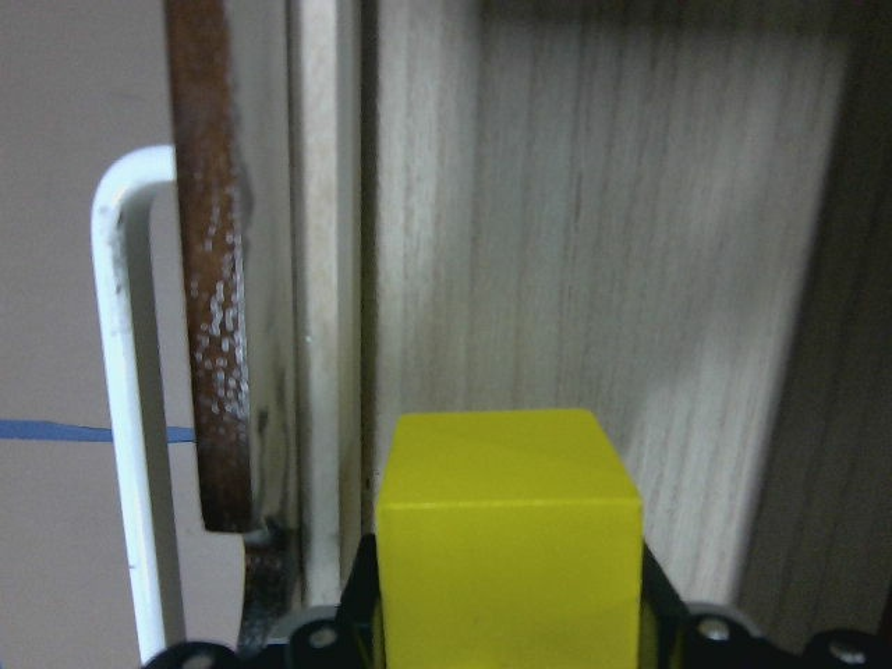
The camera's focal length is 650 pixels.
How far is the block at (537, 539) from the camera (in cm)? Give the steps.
Real span ≈ 5.0 cm
Opposite edges: (377, 539), (643, 539)
Span in pixels = 643 - 377 = 266 px
Distance = focal length · real span / span in pixels = 650 · 5.0 / 266 = 12.2 cm
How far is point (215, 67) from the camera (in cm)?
9.2
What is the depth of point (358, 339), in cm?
16.9
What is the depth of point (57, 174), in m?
0.278
